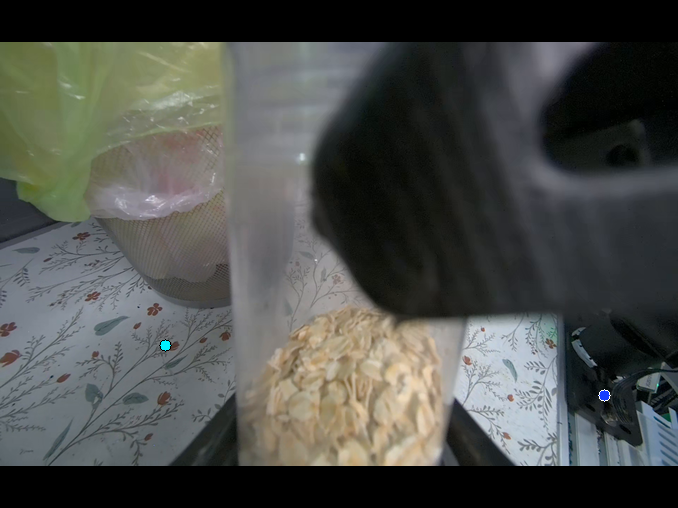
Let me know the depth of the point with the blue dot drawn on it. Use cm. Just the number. 29.2
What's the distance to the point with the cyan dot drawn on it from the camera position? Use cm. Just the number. 27.7
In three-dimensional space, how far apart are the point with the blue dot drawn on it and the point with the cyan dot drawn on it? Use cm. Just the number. 53.4
